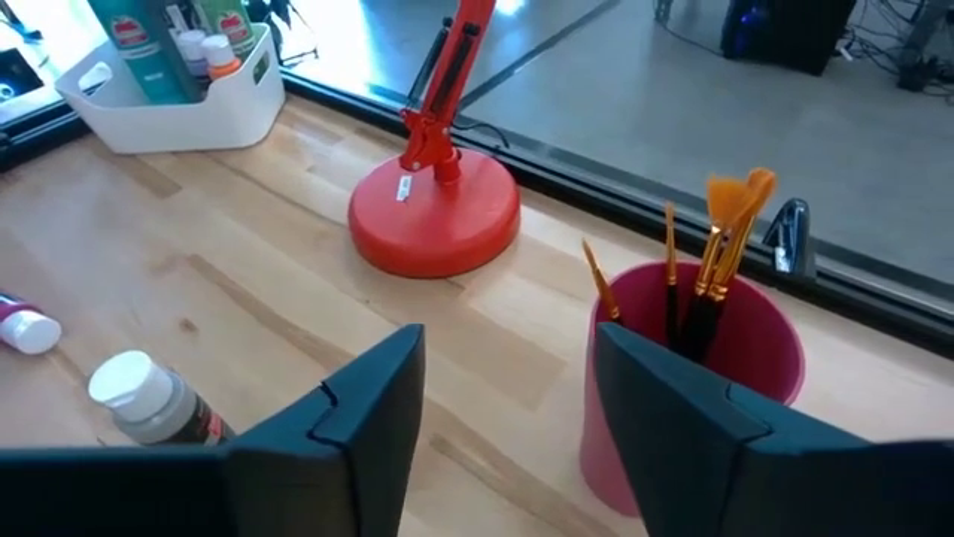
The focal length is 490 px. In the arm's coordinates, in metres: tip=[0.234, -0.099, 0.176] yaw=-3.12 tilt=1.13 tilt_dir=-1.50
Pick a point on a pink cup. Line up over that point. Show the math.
Pink cup: pixel (760, 343)
Spot straight below the gripper: below the image
Gap right in the image: about 0.096 m
Gap up in the image: about 0.048 m
Image right, in the arm's axes = (cos(yaw), sin(yaw)) = (cos(-3.12), sin(-3.12)) = (-1.000, -0.022)
Image up, in the arm's axes = (-sin(yaw), cos(yaw)) = (0.022, -1.000)
Move = gap right * image right + gap up * image up = 0.096 * (-1.000, -0.022) + 0.048 * (0.022, -1.000) = (-0.095, -0.050) m
New position = tip + move = (0.234, -0.099) + (-0.095, -0.050) = (0.139, -0.149) m
Distance to move = sqrt((-0.095)^2 + (-0.050)^2) = 0.107 m
Already lined up (within 0.02 m)? 0.107 >= 0.02, so no
